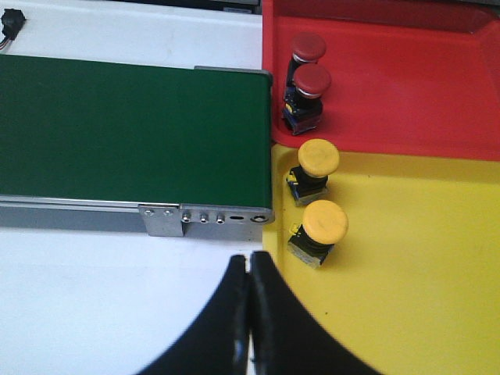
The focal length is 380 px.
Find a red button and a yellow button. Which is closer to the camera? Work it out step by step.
Red button: at (308, 44), depth ≈ 40.3 cm
Yellow button: at (325, 223), depth ≈ 31.0 cm
Depths: 31.0 < 40.3
Closer to the camera: yellow button
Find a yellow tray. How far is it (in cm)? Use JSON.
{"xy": [405, 291], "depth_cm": 36.3}
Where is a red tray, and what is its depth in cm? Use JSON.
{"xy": [414, 66], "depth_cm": 50.5}
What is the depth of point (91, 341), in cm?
32.6
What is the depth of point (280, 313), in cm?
7.9
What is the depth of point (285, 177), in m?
0.407
